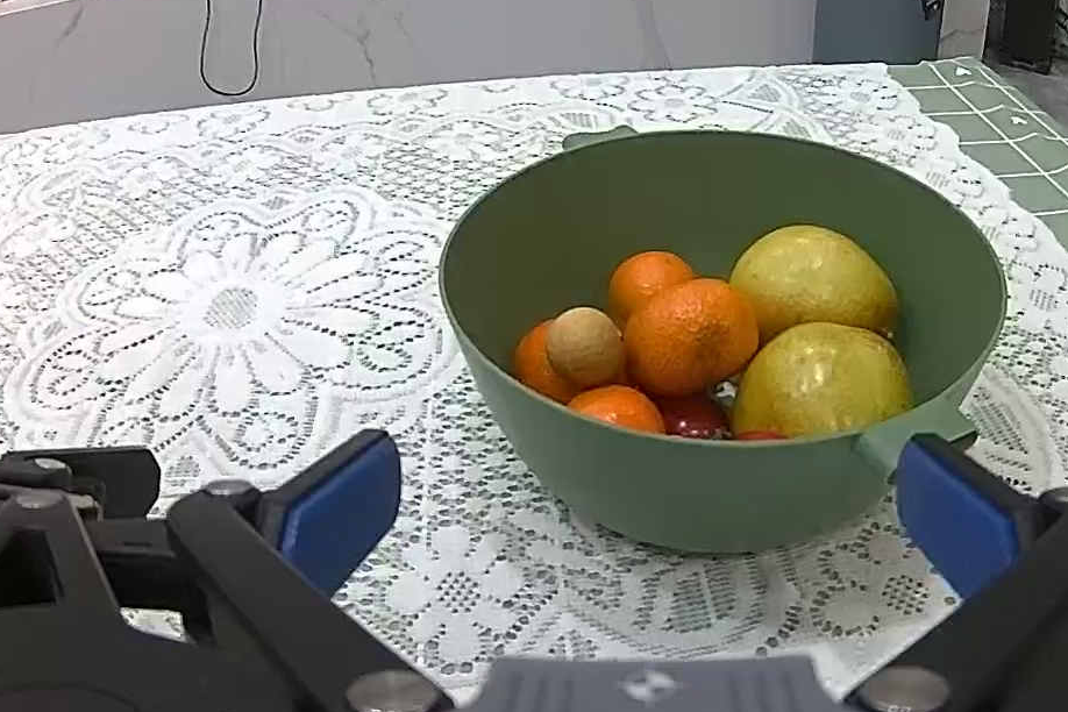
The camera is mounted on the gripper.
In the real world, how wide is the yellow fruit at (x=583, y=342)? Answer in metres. Maybe 0.026 metres.
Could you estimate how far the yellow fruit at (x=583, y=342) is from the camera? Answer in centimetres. I'd say 29.4 centimetres.
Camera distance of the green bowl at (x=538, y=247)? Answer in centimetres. Roughly 35.8 centimetres.
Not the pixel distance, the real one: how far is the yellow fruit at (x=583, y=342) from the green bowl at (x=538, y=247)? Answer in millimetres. Best guess: 75 millimetres.
